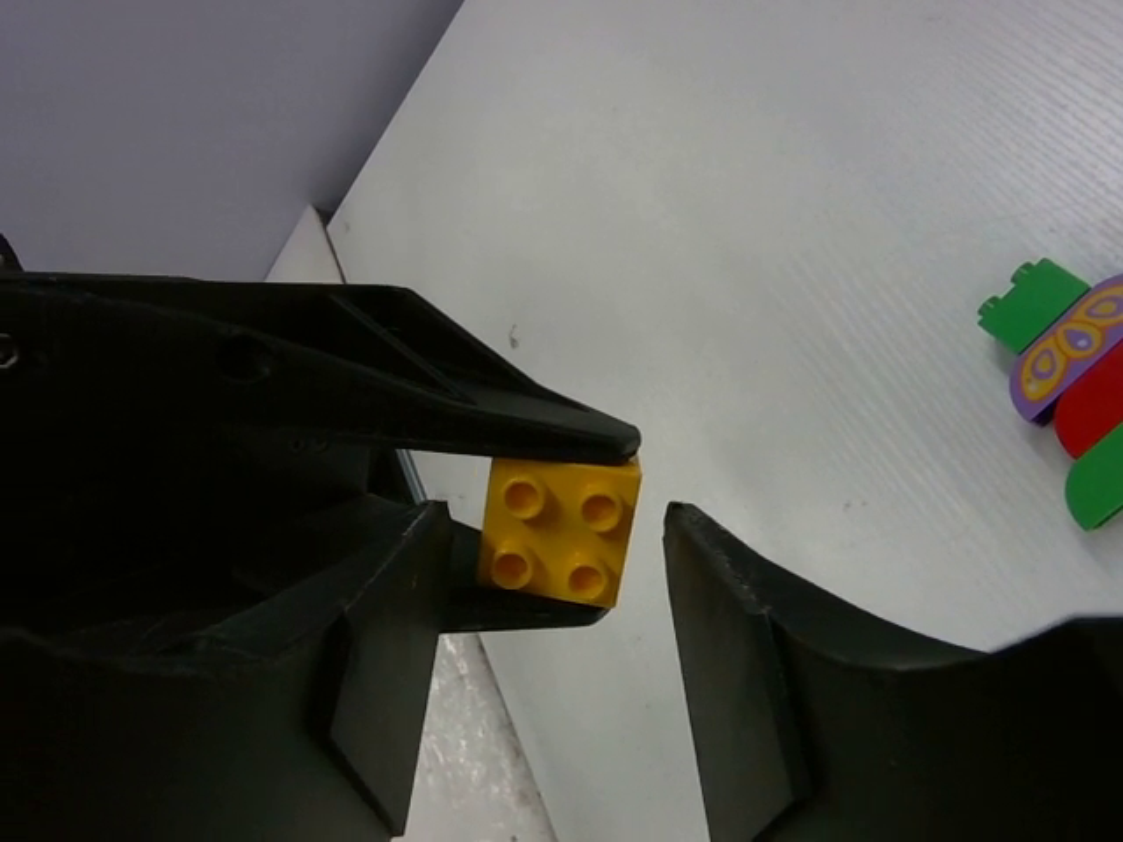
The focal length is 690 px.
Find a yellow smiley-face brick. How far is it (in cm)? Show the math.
Location: (558, 518)
Edge pixels: (484, 517), (629, 534)
Size in the image = √((629 − 484)² + (534 − 517)²) = 146 px
Real size ≈ 3.1 cm
Depth = focal length × real size / size in the image = 690 × 3.1 / 146 = 14.7 cm
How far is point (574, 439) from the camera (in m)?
0.14
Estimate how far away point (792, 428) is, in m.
0.34
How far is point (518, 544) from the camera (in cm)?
14.5
